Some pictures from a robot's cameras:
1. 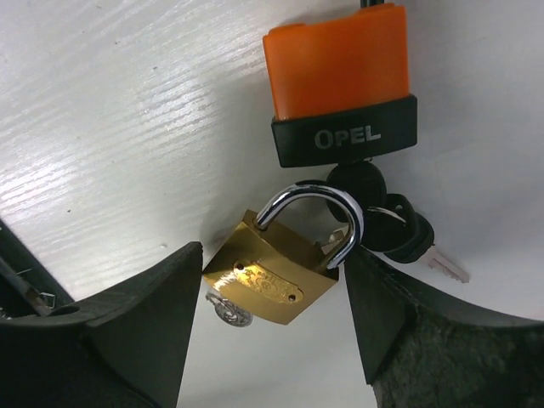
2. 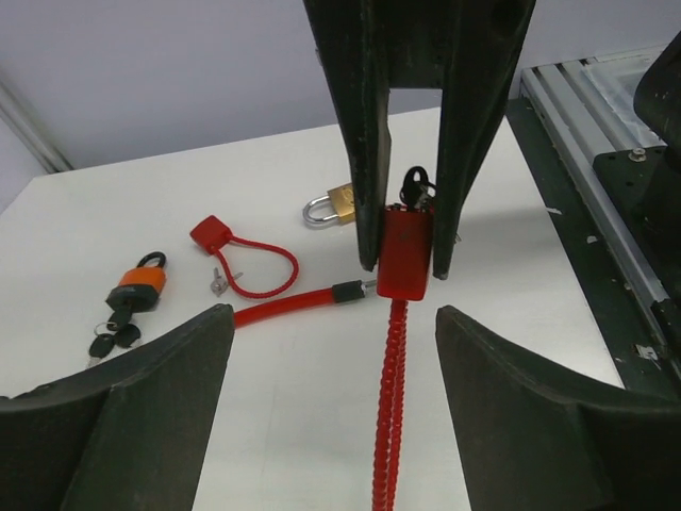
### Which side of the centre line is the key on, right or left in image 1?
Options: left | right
right

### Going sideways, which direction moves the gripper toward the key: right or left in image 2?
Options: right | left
left

